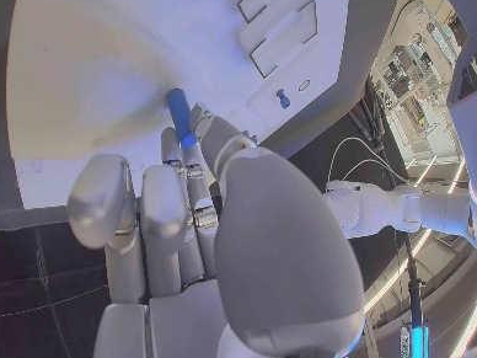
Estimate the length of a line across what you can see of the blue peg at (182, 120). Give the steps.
Real size ≈ 4.3 cm
Edges: (173, 90), (190, 147)
Size in the image = √((190 - 173)² + (147 - 90)²) = 59 px
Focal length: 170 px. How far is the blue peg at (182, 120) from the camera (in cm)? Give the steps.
Distance = focal length · real size / size in the image = 170 · 4.3 / 59 = 12.4 cm
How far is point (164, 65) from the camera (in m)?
0.112
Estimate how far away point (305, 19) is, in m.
0.109
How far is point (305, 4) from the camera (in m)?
0.098
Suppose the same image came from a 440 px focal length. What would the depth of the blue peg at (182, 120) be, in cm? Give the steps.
Distance = focal length · real size / size in the image = 440 · 4.3 / 59 = 32.1 cm
